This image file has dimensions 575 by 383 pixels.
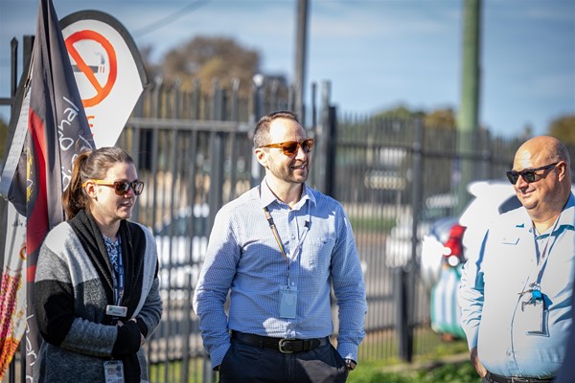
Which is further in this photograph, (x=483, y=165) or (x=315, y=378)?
(x=483, y=165)

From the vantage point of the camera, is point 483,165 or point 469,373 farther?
point 483,165

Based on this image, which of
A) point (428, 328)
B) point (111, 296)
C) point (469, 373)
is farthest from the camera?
point (428, 328)

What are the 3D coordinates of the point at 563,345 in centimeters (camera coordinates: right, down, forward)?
(127, 71, 774)

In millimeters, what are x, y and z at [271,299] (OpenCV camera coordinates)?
(-76, 518, 8078)

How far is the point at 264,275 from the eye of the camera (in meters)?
8.12

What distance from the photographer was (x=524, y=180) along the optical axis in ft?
26.2

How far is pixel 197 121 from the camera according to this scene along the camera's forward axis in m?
14.0

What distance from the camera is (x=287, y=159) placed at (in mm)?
8211

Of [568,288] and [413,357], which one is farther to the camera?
[413,357]

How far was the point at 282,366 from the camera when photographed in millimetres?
7977

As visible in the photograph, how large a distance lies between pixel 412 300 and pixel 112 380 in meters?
13.1

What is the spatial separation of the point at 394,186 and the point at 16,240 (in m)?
11.5

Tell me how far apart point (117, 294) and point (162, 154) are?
6360 millimetres

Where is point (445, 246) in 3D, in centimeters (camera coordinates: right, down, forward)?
(160, 56, 1703)

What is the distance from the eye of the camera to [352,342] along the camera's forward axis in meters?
8.43

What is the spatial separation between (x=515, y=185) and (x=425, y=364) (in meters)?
11.3

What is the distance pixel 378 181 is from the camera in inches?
752

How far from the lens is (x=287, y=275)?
8.11 metres

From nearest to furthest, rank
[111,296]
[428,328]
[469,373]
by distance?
1. [111,296]
2. [469,373]
3. [428,328]

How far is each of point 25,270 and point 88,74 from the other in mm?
1473

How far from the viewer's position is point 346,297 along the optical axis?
28.1ft

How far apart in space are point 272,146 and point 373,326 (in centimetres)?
1111
